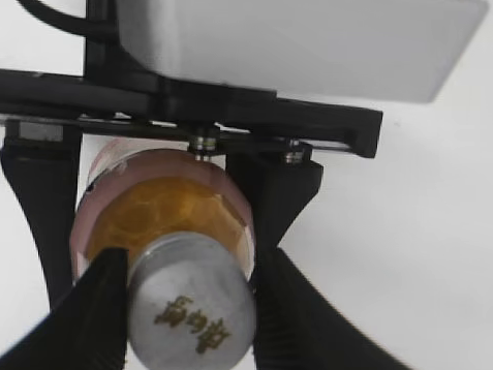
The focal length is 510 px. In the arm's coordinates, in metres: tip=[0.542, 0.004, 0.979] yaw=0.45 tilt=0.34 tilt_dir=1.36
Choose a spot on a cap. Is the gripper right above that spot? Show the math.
Cap: pixel (190, 312)
Spot straight below the gripper: (193, 289)
Error right in the image ≈ -0.003 m
Error up in the image ≈ -0.001 m
Image right, in the arm's axes = (cos(yaw), sin(yaw)) = (cos(0.45), sin(0.45)) = (0.900, 0.435)
Image up, in the arm's axes = (-sin(yaw), cos(yaw)) = (-0.435, 0.900)
Move = error right × image right + error up × image up = -0.003 × (0.900, 0.435) + (-0.001) × (-0.435, 0.900) = (-0.002, -0.002) m
Goal = tip + move = (0.542, 0.004) + (-0.002, -0.002) = (0.540, 0.002) m
Distance to move = √((-0.002)² + (-0.002)²) = 0.003 m
Lined up (within 0.02 m)? 0.003 < 0.02, so yes
